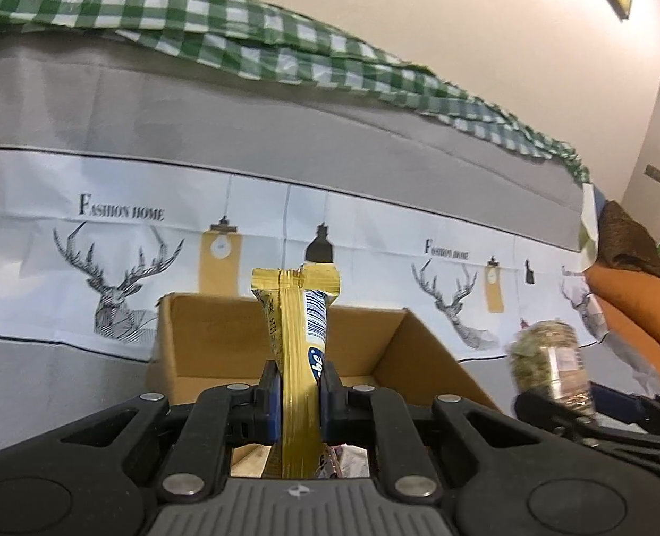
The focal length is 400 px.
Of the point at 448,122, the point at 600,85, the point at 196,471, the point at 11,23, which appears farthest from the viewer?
the point at 600,85

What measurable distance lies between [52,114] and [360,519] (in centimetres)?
55.8

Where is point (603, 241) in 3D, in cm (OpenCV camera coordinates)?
(97.1, -9.7, 115.0)

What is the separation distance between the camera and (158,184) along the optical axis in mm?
506

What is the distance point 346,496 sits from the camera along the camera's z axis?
2.24 inches

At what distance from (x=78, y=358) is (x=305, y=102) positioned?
0.481 metres

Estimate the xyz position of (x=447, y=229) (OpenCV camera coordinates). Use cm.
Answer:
(24.2, -7.9, 78.8)

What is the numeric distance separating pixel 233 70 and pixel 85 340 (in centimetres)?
40.1

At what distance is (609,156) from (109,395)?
1907mm

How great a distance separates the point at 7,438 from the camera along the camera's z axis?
0.232 meters

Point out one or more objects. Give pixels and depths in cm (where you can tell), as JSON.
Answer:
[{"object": "orange cushion", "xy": [642, 322]}, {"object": "open cardboard box", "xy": [393, 344], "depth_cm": 46.4}, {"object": "yellow snack bar", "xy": [299, 334], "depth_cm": 14.1}]

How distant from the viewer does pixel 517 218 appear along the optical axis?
3.020 feet

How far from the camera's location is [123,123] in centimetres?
45.8

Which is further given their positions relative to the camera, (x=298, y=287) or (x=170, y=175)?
(x=170, y=175)

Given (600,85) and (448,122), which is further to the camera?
(600,85)

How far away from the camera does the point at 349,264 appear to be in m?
0.679

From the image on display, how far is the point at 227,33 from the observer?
18.68 inches

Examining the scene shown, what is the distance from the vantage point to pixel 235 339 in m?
0.371
